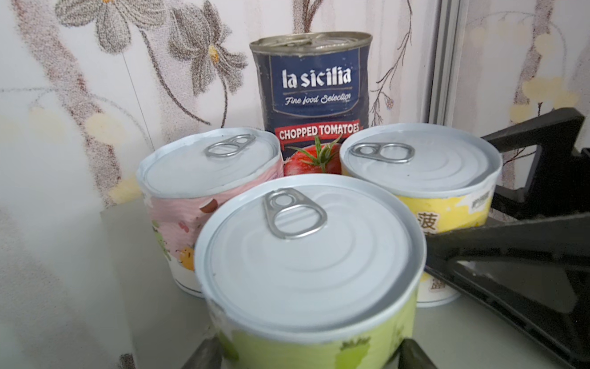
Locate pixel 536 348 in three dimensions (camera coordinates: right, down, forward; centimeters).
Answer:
(10.0, 6.3, 11.9)

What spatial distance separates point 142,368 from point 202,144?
0.11 metres

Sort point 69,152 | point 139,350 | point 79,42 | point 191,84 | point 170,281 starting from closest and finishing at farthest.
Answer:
point 139,350, point 170,281, point 79,42, point 69,152, point 191,84

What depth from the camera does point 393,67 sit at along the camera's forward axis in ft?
1.92

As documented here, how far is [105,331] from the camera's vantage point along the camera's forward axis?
0.39 m

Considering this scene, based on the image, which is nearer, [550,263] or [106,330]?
[550,263]

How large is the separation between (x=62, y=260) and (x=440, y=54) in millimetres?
728

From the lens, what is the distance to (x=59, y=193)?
31.4 cm

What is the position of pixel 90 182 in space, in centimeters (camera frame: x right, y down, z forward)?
(-21.7, -0.3, 32.9)

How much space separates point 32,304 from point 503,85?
0.80 m

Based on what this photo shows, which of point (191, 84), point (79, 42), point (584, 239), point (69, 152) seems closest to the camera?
point (584, 239)

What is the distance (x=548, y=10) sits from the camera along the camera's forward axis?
48.6 centimetres

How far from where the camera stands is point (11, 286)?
314 millimetres

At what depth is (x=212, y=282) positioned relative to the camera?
0.09m

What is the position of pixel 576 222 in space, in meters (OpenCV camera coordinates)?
(0.093, 0.011, 0.093)

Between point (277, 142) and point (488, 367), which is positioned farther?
point (277, 142)

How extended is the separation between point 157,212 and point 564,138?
21.3 cm

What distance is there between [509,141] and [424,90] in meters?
0.57

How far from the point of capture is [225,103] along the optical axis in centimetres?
39.5

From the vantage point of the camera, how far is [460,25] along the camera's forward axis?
1.962 ft

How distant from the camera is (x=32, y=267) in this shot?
32.0 cm
